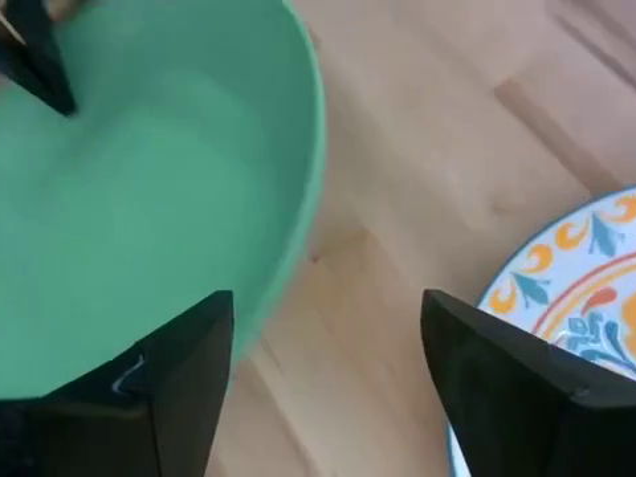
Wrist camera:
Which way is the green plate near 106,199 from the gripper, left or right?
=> Left
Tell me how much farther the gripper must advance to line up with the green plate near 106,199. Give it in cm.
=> 15.3 centimeters
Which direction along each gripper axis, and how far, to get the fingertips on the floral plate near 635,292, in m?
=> Right 0.124 meters, down 0.026 meters, forward 0.058 meters
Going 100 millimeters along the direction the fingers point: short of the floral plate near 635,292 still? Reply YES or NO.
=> NO
